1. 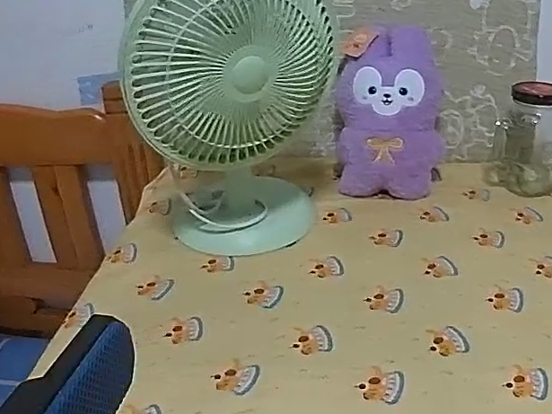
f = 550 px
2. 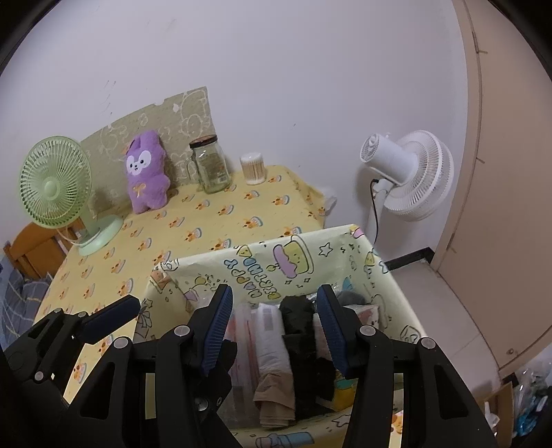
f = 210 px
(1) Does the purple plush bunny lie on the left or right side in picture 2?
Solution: Left
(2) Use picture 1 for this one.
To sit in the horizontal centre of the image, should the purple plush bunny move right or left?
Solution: Left
